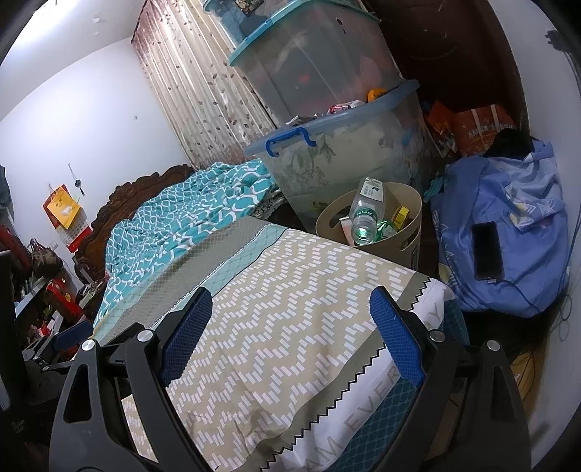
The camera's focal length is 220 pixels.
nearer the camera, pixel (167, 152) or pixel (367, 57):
pixel (367, 57)
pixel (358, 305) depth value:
8.7 inches
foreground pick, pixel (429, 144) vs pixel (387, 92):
pixel (387, 92)
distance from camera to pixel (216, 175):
64.0 inches
